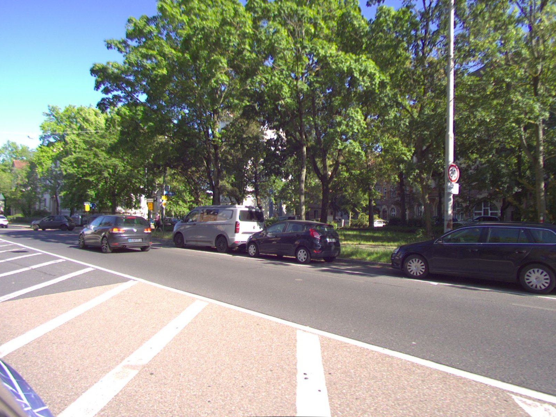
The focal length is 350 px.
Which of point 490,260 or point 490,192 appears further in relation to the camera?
point 490,192

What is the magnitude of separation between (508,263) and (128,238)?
11.8 metres

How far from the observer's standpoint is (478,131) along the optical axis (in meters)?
15.5

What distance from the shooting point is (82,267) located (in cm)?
896

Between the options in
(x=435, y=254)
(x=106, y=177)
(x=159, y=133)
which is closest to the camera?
(x=435, y=254)

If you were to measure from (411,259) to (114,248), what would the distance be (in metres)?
10.2

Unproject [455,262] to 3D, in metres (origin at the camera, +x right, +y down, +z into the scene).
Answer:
(4.24, 1.25, 8.18)

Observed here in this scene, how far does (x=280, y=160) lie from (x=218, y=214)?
523 inches

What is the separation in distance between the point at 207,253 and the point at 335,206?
2264 inches

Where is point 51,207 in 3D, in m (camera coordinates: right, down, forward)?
(-46.06, -0.17, 71.70)

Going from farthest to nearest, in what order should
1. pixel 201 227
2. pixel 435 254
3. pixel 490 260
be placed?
1. pixel 201 227
2. pixel 435 254
3. pixel 490 260

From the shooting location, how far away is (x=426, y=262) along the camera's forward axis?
8.72 meters

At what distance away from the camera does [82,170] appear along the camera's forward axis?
3840 cm

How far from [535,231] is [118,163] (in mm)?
36945

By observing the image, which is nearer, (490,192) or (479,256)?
(479,256)

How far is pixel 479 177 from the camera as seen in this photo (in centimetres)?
1585

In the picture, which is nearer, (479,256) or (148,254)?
(479,256)

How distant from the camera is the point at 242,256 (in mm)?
12444

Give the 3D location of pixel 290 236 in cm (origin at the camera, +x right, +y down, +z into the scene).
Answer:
(45, 93, 1199)

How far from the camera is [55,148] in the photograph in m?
54.4

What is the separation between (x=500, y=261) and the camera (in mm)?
7688

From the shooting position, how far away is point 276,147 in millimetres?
26820

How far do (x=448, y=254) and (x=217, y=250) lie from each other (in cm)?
956
